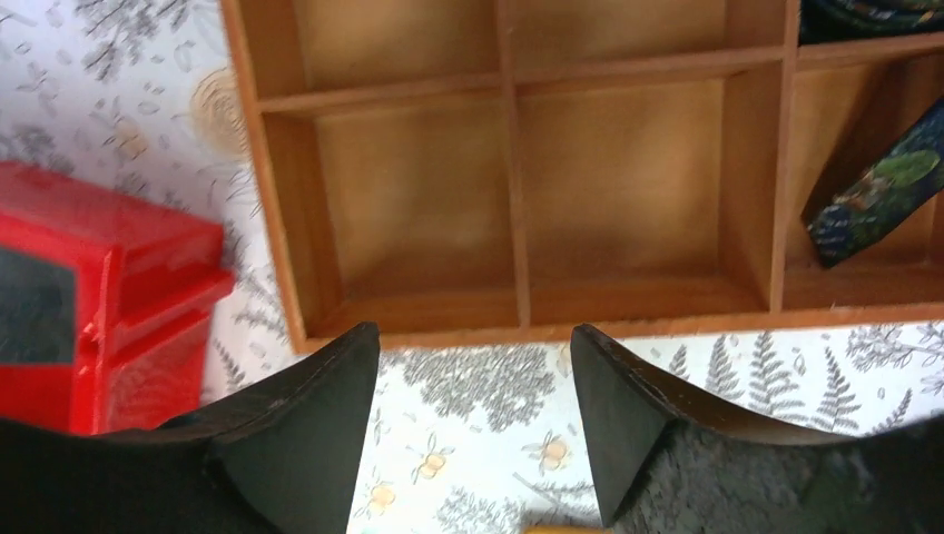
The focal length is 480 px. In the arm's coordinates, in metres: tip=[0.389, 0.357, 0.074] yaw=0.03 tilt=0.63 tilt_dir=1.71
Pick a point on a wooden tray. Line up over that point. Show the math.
Wooden tray: pixel (445, 295)
Where the gripper would land: (487, 277)
Gap right in the picture ≈ -0.018 m
Gap up in the picture ≈ -0.007 m
Picture right, in the arm's axes = (cos(yaw), sin(yaw)) = (cos(0.03), sin(0.03)) = (1.000, 0.030)
Picture up, in the arm's axes = (-sin(yaw), cos(yaw)) = (-0.030, 1.000)
Move = gap right × picture right + gap up × picture up = -0.018 × (1.000, 0.030) + (-0.007) × (-0.030, 1.000) = (-0.018, -0.008) m
Target = tip + move = (0.389, 0.357) + (-0.018, -0.008) = (0.371, 0.349) m
Length of the move = √((-0.018)² + (-0.008)²) = 0.01970 m
Lined up already (within 0.02 m)? 0.01970 < 0.02, so yes
